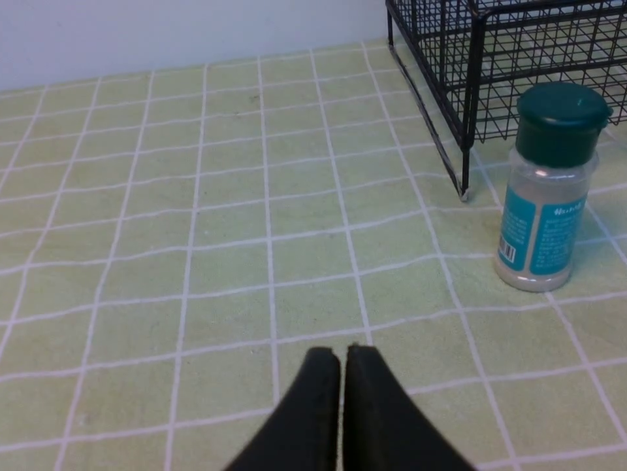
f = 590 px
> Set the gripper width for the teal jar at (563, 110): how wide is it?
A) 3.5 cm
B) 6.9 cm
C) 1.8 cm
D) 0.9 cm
A)
